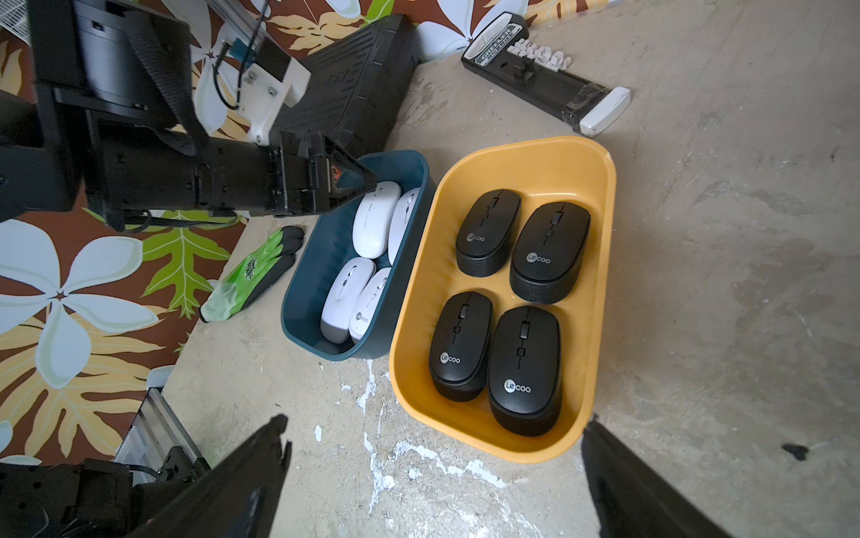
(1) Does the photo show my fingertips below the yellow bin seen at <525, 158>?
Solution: yes
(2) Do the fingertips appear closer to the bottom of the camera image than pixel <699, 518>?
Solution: no
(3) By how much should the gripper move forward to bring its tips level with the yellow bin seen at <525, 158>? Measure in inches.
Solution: 9.7 inches
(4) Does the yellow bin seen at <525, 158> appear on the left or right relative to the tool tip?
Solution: right
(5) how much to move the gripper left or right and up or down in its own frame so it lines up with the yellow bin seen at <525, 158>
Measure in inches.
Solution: 3.7 inches to the right; 1.8 inches up
